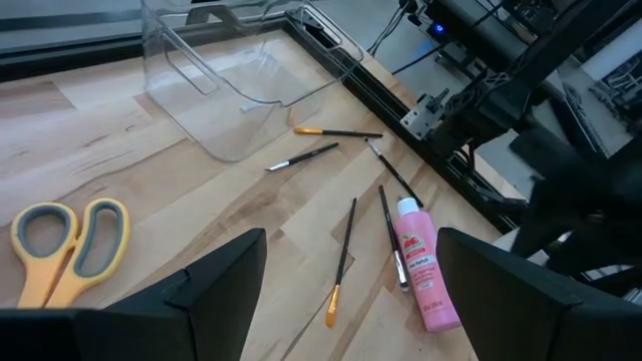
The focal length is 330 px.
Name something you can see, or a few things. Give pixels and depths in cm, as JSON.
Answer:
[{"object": "bottle", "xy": [423, 266], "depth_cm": 37.5}]

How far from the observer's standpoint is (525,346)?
68mm

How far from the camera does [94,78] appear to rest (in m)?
0.345

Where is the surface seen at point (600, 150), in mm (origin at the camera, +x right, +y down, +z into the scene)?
(705, -84, 818)

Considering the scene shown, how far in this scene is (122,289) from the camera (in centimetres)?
24.9

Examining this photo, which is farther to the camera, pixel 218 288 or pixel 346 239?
pixel 346 239

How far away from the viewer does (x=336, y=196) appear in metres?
0.422

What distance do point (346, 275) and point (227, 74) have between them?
31.5 centimetres

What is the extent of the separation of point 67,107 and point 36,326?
36.3cm

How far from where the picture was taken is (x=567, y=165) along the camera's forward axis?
0.732ft

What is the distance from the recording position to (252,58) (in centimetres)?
50.1

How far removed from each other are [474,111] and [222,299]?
498 mm

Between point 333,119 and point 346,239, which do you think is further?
point 333,119

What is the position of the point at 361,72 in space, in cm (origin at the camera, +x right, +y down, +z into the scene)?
(7.2, -21.1, 61.5)

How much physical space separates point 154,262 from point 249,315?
0.722 feet

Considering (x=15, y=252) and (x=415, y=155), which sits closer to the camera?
(x=15, y=252)

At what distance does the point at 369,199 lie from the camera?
451 mm

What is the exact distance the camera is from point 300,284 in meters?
0.325
